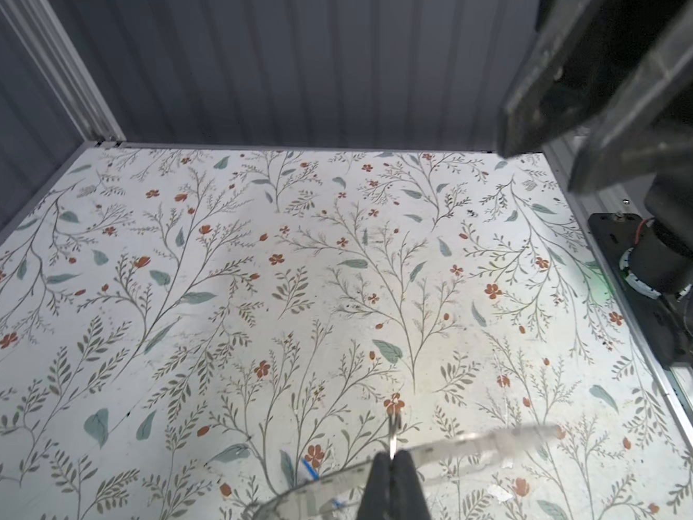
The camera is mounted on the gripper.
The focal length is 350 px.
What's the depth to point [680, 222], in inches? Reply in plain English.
Point [680, 222] sits 11.0 in from the camera.

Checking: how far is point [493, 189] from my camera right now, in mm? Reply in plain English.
Point [493, 189] lies at roughly 478 mm from the camera.

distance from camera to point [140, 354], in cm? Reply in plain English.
The camera is separated from point [140, 354] by 35.8 cm.

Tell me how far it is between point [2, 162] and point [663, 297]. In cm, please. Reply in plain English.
The real-world distance between point [2, 162] and point [663, 297] is approximately 80.7 cm.

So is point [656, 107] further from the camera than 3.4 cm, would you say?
yes

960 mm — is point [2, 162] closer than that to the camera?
yes

